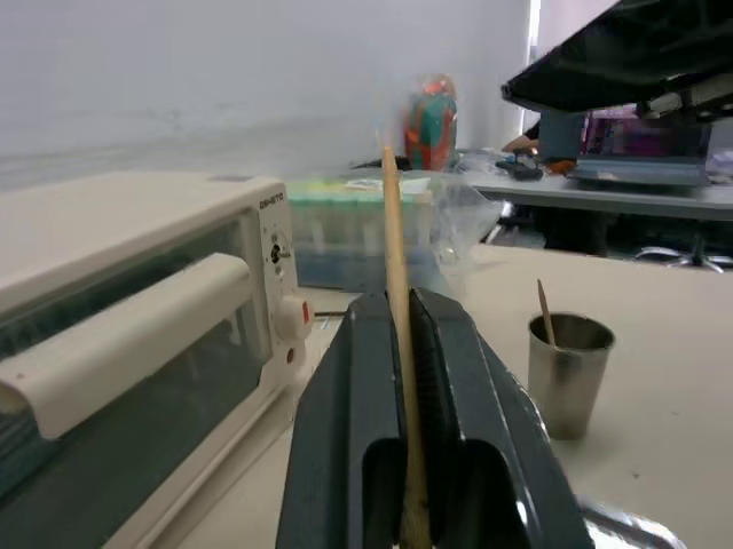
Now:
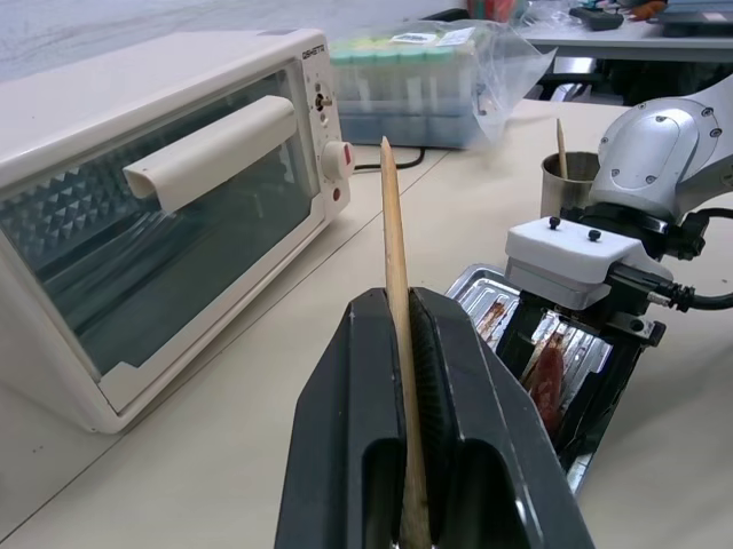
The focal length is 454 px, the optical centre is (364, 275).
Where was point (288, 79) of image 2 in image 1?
[240, 231]
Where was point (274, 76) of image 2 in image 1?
[224, 227]
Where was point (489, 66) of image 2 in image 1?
[446, 215]
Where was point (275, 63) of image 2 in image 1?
[227, 214]
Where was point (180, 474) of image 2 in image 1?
out of view
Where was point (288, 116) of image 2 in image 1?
[241, 280]
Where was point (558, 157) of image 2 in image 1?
[543, 319]
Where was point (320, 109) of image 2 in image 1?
[275, 261]
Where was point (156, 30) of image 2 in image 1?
[92, 163]
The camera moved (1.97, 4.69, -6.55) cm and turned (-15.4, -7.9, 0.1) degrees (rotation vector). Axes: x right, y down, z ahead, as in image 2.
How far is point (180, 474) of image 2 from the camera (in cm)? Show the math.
In image 1: out of view, so can't triangulate
Estimated depth ≈ 27.9 cm
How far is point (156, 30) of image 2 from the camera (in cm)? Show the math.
In image 1: (92, 163)
Lens distortion: small
Corrected for the turn = (92, 163) rotated by (15.4, 7.9, -0.1) degrees = (148, 35)
Shift in x = 148 - 156 = -8 px, too small to triangulate
Estimated depth ≈ 64.1 cm
